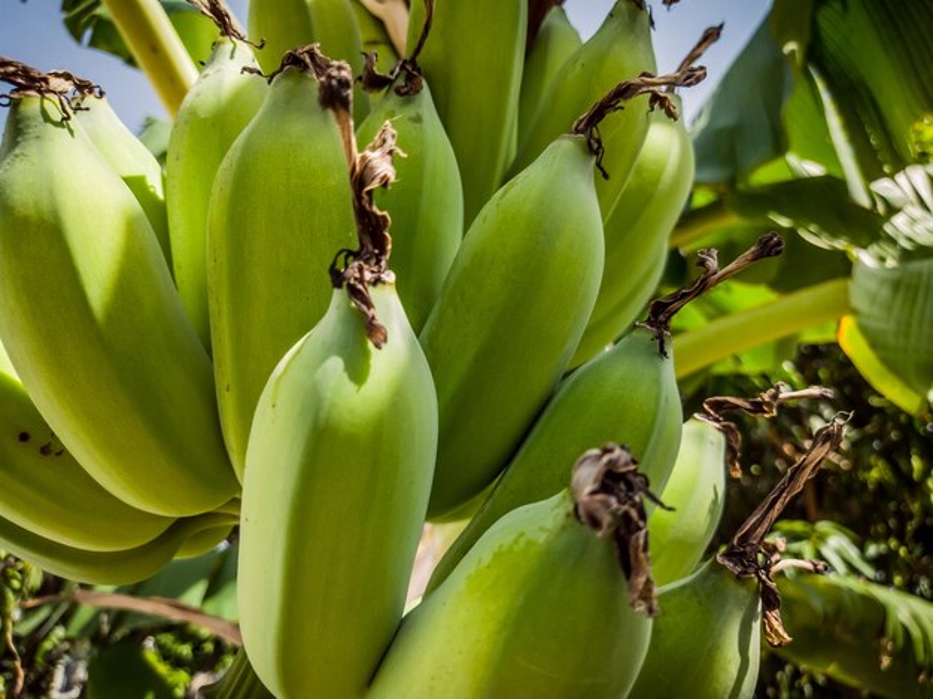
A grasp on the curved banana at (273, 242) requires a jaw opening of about 0.035 m.
